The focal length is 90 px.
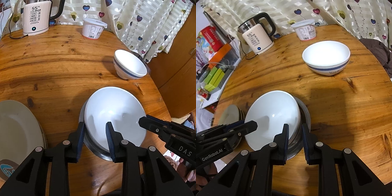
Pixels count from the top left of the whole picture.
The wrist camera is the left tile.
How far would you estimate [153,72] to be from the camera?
2.964 feet

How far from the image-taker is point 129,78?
0.798 feet

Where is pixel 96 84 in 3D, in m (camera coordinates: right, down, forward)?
(-0.004, -0.036, 0.236)

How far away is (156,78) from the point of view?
88.8 cm

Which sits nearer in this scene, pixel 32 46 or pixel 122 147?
pixel 122 147

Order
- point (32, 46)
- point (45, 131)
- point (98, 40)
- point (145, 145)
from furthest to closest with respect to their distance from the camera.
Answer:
point (98, 40) → point (32, 46) → point (145, 145) → point (45, 131)

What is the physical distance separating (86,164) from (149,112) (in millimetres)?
226

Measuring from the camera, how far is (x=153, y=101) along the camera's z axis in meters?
0.286

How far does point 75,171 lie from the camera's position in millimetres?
122

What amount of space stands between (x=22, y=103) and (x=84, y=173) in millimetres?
187

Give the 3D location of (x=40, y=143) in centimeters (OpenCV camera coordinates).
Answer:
(-8.2, 6.6, 10.3)

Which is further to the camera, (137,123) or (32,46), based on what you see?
(32,46)

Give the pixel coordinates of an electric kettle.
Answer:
[36,16]

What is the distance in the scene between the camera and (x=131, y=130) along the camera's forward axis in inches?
6.22

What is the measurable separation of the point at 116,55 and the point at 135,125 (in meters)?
0.194

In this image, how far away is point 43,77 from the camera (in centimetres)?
19.6

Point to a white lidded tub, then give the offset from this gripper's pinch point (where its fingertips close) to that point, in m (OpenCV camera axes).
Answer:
[93,28], offset (-0.011, -0.345, 0.196)

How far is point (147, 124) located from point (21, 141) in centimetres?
21.0

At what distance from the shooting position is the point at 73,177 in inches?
4.51

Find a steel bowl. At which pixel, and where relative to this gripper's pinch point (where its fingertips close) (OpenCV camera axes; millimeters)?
[95, 148], offset (2, 31, -13)

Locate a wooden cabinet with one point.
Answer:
[185,60]
